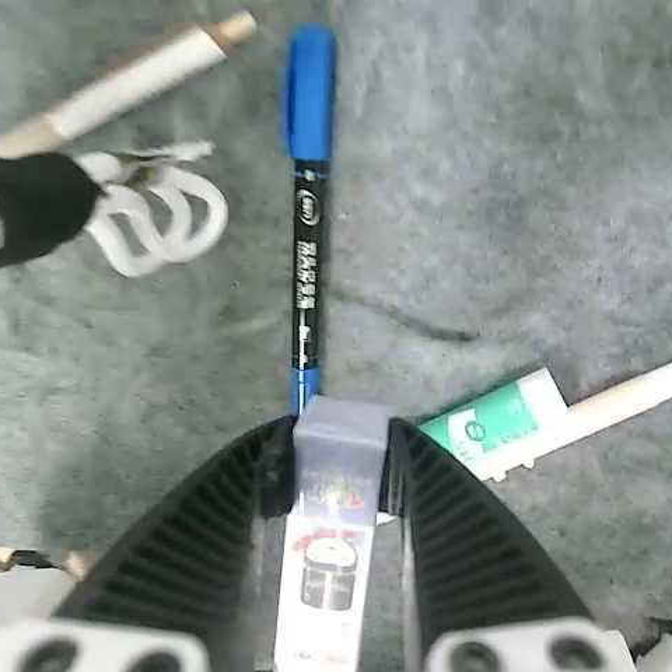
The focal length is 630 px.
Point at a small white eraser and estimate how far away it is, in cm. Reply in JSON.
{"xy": [332, 538], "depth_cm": 12.9}
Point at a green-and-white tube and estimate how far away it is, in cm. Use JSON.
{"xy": [511, 422], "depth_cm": 23.1}
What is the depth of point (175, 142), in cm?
22.5
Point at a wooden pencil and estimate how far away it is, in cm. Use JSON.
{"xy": [128, 84], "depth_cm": 21.4}
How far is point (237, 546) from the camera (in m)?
0.097
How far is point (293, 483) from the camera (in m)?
0.125
